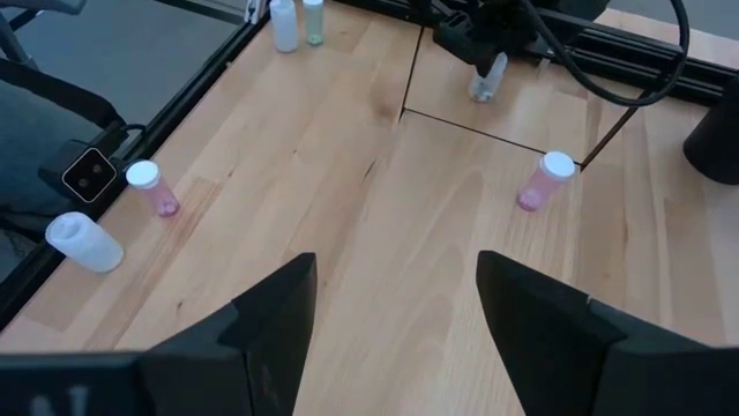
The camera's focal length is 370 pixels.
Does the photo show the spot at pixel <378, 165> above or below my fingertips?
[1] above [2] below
1

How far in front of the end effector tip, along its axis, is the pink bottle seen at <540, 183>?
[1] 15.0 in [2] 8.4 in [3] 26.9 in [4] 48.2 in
2

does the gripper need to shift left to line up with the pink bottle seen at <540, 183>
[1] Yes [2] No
2

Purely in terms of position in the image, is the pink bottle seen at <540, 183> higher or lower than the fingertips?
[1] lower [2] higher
2

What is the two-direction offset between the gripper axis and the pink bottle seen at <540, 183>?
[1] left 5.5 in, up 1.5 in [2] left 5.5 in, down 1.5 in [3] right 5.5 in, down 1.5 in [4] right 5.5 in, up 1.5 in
3

